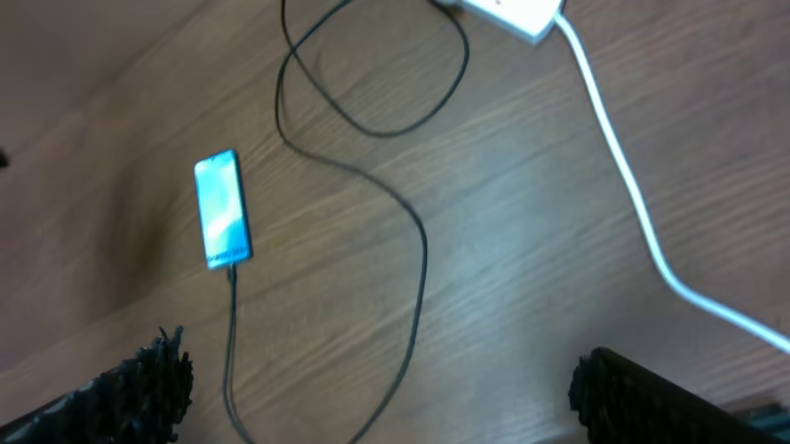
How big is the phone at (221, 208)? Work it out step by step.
Real size ≈ 15.8 cm
Edge pixels: (214, 155), (230, 264)
Apparent size = √((230 − 214)² + (264 − 155)²) = 110 px
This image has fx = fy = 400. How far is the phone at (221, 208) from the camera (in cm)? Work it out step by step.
Depth = focal length × real size / apparent size = 400 × 15.8 / 110 = 57.5 cm
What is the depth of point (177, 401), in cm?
8.9
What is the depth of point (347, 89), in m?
0.515
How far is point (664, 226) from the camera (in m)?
0.382
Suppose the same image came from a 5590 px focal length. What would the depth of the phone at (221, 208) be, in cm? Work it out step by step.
Depth = focal length × real size / apparent size = 5590 × 15.8 / 110 = 802.9 cm
